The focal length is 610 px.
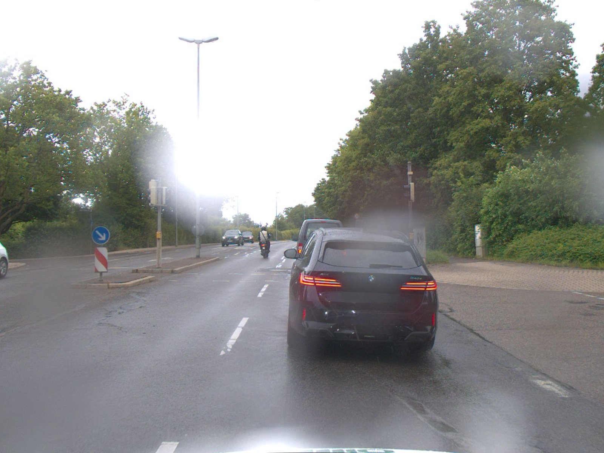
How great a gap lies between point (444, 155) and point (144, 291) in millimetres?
24541

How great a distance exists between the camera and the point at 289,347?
6.68 meters

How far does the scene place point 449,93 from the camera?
118ft

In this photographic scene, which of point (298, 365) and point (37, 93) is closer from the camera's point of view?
point (298, 365)

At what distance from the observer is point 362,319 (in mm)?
6685

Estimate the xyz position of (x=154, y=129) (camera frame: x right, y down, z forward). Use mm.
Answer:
(-13496, -8447, 56104)

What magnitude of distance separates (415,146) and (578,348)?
3594 centimetres

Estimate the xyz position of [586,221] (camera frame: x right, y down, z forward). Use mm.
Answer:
(10958, -167, 23260)

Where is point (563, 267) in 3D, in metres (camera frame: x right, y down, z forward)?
(8.97, 1.34, 20.76)

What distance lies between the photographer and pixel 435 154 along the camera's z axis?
40.5 m

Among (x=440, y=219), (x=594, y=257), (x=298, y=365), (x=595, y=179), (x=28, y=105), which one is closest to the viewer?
(x=298, y=365)

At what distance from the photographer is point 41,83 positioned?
4928 cm

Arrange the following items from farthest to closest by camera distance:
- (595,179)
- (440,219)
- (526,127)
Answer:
1. (440,219)
2. (526,127)
3. (595,179)

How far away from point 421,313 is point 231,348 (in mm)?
2298

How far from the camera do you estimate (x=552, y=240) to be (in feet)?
73.6

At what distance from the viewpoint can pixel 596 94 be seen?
89.3 ft

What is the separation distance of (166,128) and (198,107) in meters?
27.6

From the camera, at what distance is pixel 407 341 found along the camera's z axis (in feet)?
21.8

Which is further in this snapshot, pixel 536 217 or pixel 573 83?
pixel 573 83

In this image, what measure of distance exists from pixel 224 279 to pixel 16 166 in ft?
101

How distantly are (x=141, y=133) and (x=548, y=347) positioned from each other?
5223 centimetres

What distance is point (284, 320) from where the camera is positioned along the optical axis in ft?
22.0

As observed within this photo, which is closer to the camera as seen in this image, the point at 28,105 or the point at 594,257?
the point at 594,257
